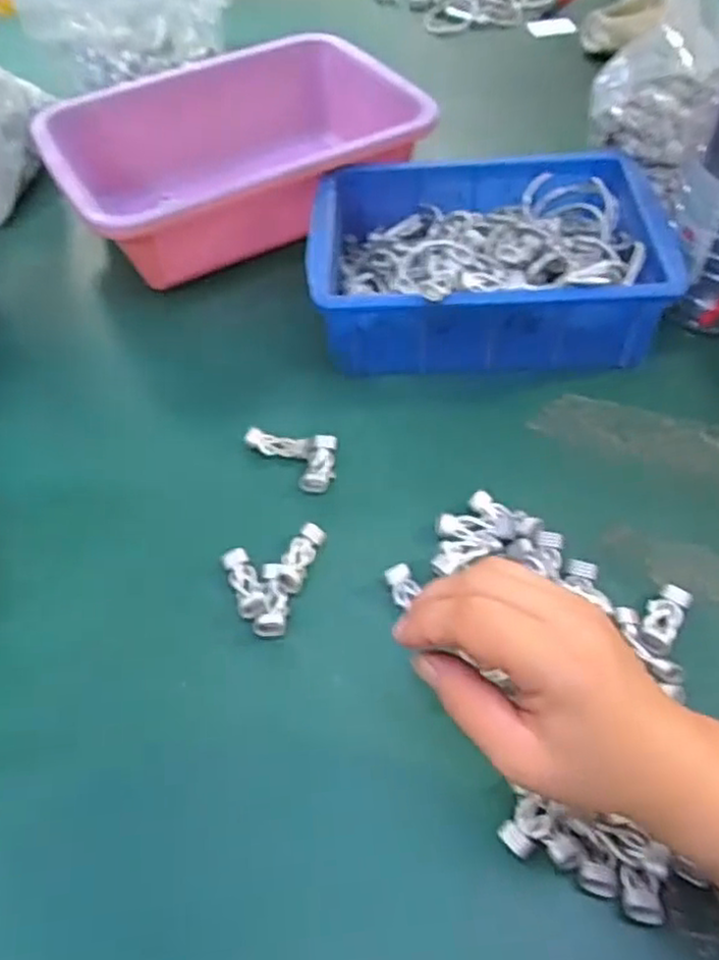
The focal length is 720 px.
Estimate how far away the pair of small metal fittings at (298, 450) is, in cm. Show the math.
Edge pixels: (244, 441), (337, 450)
Real size ≈ 6.2 cm
Size in pixels = √((337 − 244)² + (450 − 441)²) = 93 px
Distance = focal length × real size / size in pixels = 720 × 6.2 / 93 = 48.0 cm
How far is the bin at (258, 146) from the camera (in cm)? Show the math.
Edge pixels: (76, 213), (415, 84)
Real size ≈ 32.1 cm
Size in pixels = √((415 − 76)² + (213 − 84)²) = 363 px
Distance = focal length × real size / size in pixels = 720 × 32.1 / 363 = 63.7 cm
